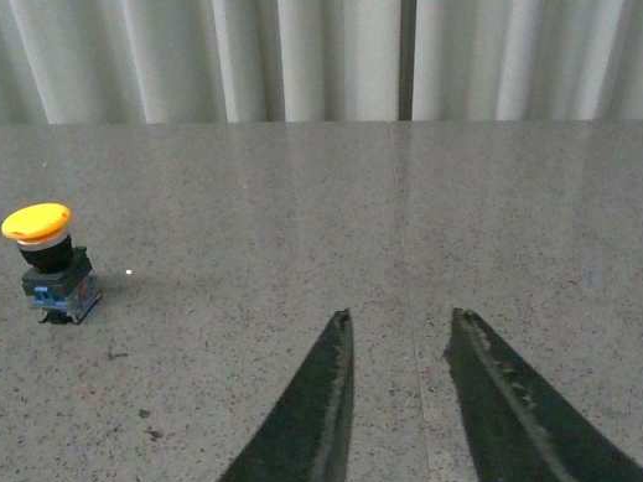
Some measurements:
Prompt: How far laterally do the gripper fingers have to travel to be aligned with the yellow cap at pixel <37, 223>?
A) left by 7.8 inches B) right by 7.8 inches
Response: A) left by 7.8 inches

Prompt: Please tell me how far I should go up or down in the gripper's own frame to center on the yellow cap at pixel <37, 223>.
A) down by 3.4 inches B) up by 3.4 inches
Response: A) down by 3.4 inches

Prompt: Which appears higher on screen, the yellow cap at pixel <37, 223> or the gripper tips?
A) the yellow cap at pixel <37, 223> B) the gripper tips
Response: A) the yellow cap at pixel <37, 223>

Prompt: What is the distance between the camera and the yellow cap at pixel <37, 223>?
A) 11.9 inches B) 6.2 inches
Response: A) 11.9 inches

